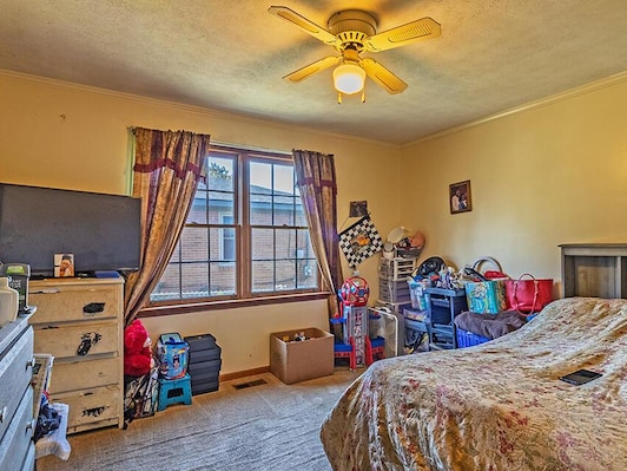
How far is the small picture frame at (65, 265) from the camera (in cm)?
269.3
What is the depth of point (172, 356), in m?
3.045
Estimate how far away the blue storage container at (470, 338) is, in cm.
333.6
